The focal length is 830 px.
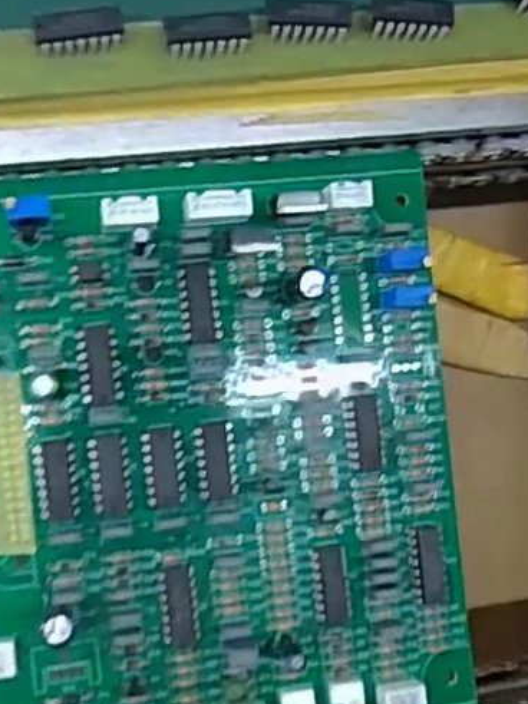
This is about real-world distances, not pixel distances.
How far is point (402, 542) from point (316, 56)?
11.7 centimetres

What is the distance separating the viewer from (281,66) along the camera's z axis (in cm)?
18.9

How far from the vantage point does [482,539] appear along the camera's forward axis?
332 millimetres

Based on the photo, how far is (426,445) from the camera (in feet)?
0.69

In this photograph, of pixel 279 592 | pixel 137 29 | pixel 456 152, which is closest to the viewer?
pixel 137 29

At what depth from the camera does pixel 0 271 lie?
0.619ft

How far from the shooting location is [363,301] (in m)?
0.21

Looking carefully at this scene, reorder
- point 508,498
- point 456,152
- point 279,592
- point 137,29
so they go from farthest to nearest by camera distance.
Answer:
point 508,498 > point 456,152 > point 279,592 > point 137,29

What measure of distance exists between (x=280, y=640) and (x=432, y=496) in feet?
0.17

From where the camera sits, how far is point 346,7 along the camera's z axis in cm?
18.9

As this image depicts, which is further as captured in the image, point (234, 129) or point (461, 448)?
point (461, 448)

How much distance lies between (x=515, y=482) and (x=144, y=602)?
0.614 ft

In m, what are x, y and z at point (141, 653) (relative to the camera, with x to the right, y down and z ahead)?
(-0.029, 0.072, 0.192)

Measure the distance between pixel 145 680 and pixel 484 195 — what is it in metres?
0.23

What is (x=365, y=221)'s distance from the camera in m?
0.21

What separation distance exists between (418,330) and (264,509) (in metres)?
0.06

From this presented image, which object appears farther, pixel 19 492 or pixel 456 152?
pixel 456 152

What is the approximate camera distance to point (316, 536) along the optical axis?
0.20 meters

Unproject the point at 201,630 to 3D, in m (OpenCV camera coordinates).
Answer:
(-0.015, 0.067, 0.194)

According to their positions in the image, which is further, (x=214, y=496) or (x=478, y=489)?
(x=478, y=489)

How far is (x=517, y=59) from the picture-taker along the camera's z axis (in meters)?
0.21

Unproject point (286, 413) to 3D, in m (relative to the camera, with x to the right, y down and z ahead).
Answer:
(0.005, 0.015, 0.203)
